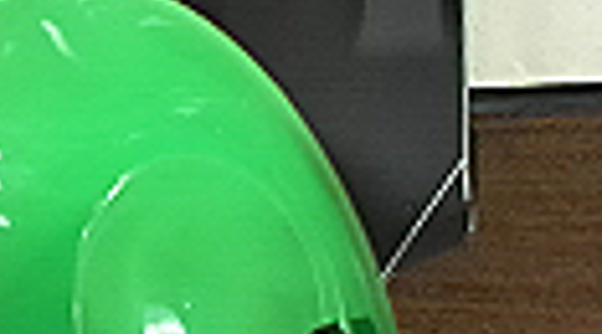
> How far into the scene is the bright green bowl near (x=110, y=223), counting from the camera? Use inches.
Its depth is about 7.3 inches.
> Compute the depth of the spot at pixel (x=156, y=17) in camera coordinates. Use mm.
Depth: 147 millimetres.
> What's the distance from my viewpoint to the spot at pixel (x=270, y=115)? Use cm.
Looks like 13.4 centimetres.
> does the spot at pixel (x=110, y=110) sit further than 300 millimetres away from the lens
Nope.
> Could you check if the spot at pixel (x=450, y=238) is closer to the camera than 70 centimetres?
Yep.
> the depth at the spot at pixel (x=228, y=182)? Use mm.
About 173 millimetres.
